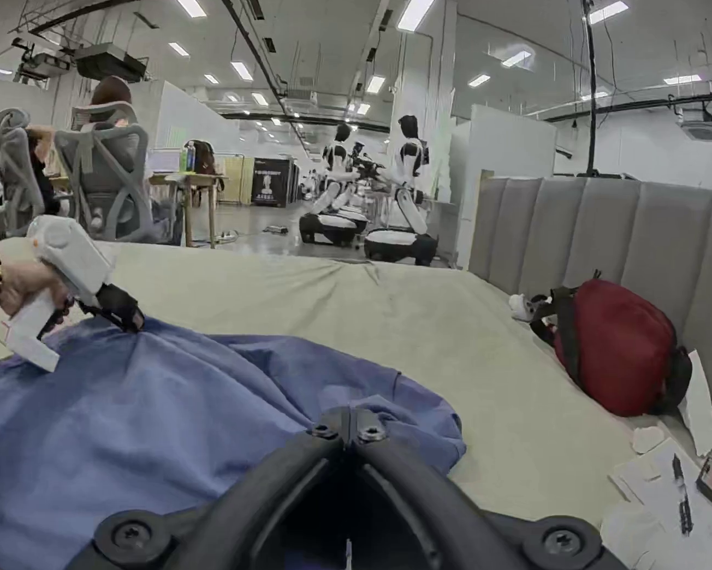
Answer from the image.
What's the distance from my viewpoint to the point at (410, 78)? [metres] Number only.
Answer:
5.18
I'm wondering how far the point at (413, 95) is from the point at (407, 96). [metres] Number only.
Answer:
0.11
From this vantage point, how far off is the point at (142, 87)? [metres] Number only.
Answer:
4.91
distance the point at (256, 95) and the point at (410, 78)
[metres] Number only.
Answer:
3.94
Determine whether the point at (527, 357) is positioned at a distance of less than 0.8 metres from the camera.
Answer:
yes
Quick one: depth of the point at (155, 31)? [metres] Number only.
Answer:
4.30
